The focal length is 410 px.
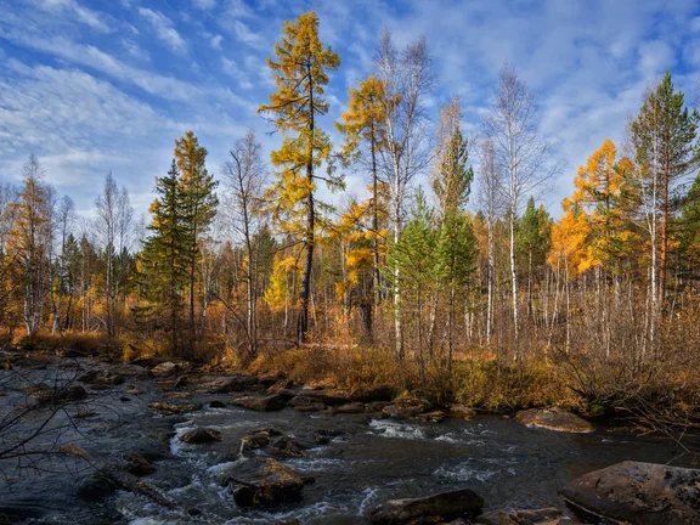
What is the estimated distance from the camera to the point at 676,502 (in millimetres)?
5805

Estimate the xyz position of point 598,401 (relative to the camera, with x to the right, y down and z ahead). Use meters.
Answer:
(7.34, 4.11, 12.11)

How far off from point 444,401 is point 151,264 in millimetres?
20175

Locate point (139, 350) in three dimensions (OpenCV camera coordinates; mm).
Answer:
(-11547, 4825, 22274)

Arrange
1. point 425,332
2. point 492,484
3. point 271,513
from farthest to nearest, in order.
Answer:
point 425,332 > point 492,484 > point 271,513

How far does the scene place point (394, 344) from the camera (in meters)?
15.4

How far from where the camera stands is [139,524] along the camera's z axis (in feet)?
18.9

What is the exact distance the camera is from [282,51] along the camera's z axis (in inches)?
795

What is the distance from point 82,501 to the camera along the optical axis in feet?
20.7

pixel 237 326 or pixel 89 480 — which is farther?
pixel 237 326

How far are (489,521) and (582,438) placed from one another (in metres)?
6.03

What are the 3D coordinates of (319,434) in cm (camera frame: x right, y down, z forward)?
(-77, 426, 1010)

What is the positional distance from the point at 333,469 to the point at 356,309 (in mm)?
9840

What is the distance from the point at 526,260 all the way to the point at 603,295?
110ft

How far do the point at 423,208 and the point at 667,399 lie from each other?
925 centimetres

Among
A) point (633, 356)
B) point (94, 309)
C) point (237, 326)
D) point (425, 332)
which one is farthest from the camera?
point (94, 309)

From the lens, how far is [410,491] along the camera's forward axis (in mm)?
7092

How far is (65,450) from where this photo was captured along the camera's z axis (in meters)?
7.45

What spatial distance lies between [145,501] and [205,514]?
1089 millimetres

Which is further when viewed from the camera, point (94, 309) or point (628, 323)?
point (94, 309)

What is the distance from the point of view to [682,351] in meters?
10.2

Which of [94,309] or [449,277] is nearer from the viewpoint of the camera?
[449,277]

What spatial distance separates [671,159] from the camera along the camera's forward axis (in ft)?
63.6
